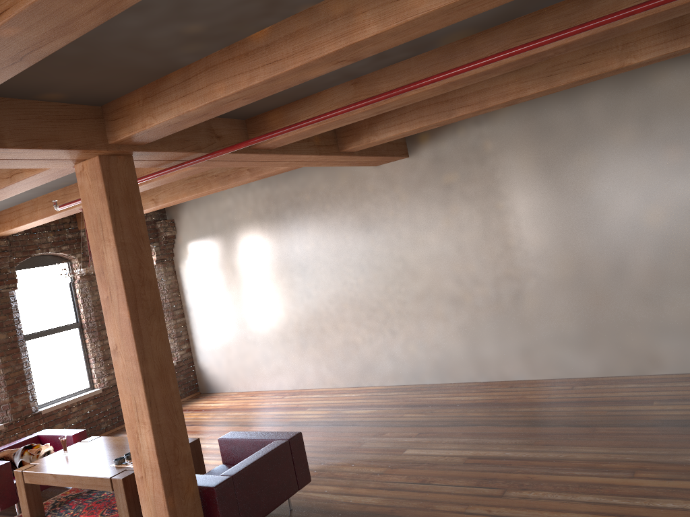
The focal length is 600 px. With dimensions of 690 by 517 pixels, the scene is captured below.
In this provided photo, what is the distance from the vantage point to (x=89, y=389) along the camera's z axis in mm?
9055

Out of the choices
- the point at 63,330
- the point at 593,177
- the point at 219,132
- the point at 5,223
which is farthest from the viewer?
the point at 63,330

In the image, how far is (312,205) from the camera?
893cm

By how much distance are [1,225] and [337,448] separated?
5055 mm

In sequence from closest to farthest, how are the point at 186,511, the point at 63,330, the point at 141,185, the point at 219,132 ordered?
the point at 186,511 < the point at 219,132 < the point at 141,185 < the point at 63,330

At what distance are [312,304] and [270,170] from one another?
9.07ft

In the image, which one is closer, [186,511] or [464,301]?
[186,511]

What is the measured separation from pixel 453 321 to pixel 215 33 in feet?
18.5

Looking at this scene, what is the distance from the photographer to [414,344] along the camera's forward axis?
824cm

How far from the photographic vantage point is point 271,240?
9.41 metres

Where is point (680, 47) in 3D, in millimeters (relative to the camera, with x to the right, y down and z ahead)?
(2673, -1464, 4760)

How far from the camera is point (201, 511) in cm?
433

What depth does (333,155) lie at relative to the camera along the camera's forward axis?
644 centimetres

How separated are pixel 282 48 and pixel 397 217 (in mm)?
5146

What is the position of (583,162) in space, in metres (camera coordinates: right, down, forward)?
(2.74, -0.79, 6.86)

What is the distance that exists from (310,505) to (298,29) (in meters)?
3.93

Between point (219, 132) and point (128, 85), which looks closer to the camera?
point (128, 85)

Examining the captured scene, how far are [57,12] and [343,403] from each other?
6.84 m

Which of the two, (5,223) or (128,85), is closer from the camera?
(128,85)

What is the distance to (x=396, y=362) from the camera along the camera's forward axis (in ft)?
27.6

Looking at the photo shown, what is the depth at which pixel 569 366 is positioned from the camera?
7.16 metres

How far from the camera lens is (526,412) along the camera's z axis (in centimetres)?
630

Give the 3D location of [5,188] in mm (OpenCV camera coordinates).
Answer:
(-2766, -344, 4867)
